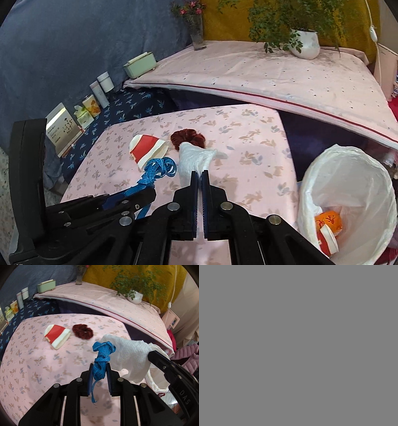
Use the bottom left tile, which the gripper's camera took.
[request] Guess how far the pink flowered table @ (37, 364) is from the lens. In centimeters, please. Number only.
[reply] 18.8
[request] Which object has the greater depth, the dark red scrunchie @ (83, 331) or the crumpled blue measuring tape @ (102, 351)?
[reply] dark red scrunchie
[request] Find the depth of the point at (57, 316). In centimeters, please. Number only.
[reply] 34.0
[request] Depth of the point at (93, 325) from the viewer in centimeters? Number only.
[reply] 34.6
